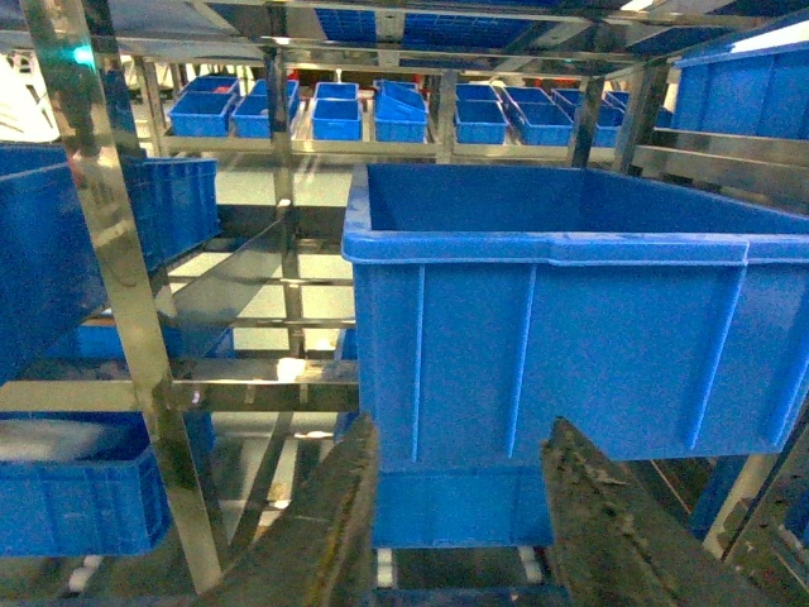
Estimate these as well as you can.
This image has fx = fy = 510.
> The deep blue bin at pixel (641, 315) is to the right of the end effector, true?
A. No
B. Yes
B
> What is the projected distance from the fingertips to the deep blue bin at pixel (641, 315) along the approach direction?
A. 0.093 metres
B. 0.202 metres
B
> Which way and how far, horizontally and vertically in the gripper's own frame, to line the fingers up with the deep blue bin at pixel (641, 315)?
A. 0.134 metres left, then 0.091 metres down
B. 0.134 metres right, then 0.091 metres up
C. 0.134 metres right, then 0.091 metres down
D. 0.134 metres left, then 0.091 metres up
C
